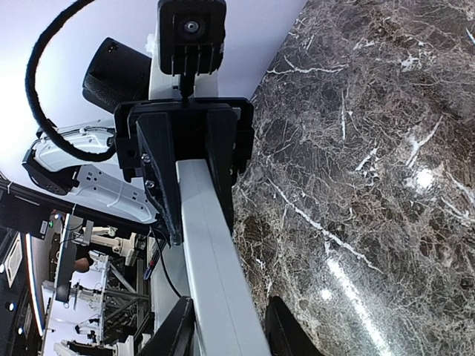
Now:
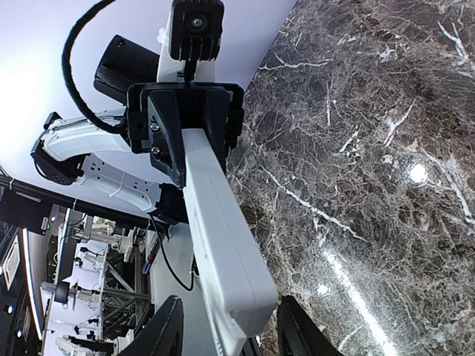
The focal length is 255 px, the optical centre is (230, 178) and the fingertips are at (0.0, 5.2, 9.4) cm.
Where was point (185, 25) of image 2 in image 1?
[176, 31]
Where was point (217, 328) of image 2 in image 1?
out of view
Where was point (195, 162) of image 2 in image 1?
[193, 222]
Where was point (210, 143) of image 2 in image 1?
[213, 183]
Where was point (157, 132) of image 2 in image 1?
[149, 164]
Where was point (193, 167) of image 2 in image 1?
[190, 228]
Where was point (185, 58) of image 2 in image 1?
[179, 72]
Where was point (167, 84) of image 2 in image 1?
[160, 103]
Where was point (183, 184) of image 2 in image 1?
[180, 241]
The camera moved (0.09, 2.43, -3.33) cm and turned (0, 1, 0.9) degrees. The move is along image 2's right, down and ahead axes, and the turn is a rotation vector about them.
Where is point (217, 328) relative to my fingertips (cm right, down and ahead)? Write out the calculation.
Match in image 1: out of view, so can't triangulate
Depth by eye ≈ 8.8 cm
Right of the camera ≈ -0.5 cm
Down from the camera ≈ 5.9 cm
Offset = (right, down, depth) - fingertips = (-0.5, 5.9, 8.8) - (0.0, 5.2, 9.4) = (-0.5, 0.7, -0.6) cm
Between the fingers? yes
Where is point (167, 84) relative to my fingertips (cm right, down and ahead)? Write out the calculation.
Match in image 1: (160, 103)
Lens distortion: too large to triangulate
Depth by eye ≈ 19.8 cm
Right of the camera ≈ -5.3 cm
Down from the camera ≈ -7.8 cm
Offset = (right, down, depth) - fingertips = (-5.3, -7.8, 19.8) - (0.0, 5.2, 9.4) = (-5.3, -13.0, 10.4) cm
Between the fingers? no
